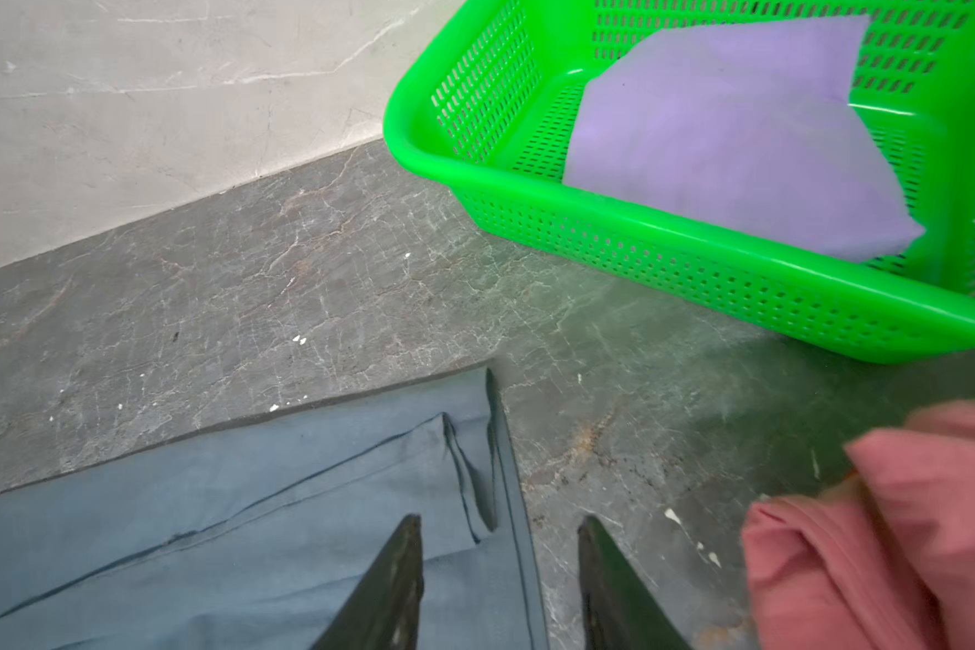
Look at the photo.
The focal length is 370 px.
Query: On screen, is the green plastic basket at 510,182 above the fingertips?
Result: yes
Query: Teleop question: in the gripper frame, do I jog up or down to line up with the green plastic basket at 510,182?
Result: up
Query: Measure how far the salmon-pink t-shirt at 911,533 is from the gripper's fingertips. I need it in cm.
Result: 12.9
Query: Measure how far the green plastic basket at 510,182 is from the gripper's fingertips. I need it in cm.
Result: 15.1
